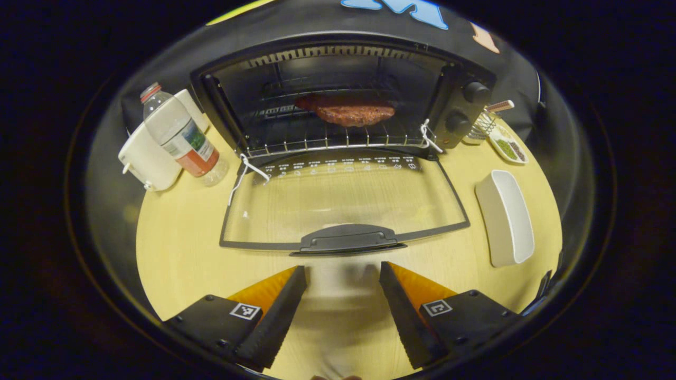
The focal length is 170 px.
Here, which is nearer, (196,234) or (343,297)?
(343,297)

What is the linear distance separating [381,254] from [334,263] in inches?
2.06

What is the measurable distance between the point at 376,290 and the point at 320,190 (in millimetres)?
147

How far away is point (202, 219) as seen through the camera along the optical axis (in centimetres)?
19.8

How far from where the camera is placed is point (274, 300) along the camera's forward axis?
0.082 meters

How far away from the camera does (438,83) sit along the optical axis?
12.4cm

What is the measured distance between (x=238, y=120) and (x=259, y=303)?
21.9cm

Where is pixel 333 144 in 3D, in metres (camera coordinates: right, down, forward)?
(-0.005, -0.071, 0.204)

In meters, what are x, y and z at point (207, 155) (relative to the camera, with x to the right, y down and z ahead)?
(-0.189, -0.064, 0.186)

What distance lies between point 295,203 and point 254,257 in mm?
91

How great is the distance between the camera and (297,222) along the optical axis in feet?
0.615

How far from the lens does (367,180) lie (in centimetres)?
21.2

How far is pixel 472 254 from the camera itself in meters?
0.153

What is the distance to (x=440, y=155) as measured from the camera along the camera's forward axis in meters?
0.232

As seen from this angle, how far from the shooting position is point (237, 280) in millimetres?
151

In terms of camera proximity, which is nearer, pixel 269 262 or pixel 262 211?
pixel 269 262

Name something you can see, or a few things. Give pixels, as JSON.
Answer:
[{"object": "white pot", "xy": [151, 159]}, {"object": "wire holder", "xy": [481, 126]}, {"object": "small seasoning plate", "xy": [507, 145]}, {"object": "white rectangular dish", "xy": [507, 217]}, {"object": "black electric oven", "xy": [465, 79]}, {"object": "water bottle", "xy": [181, 138]}]

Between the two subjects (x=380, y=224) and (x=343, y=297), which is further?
(x=380, y=224)
